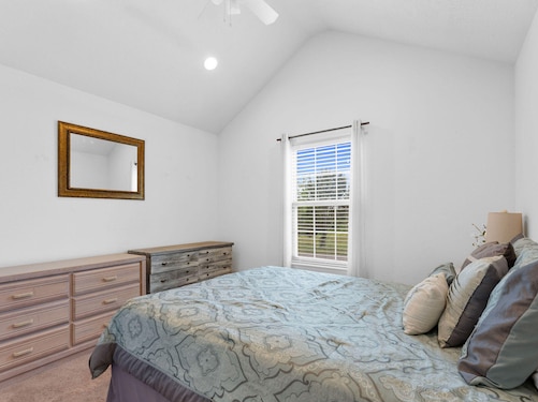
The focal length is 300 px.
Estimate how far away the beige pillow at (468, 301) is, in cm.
120.2
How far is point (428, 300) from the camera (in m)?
1.36
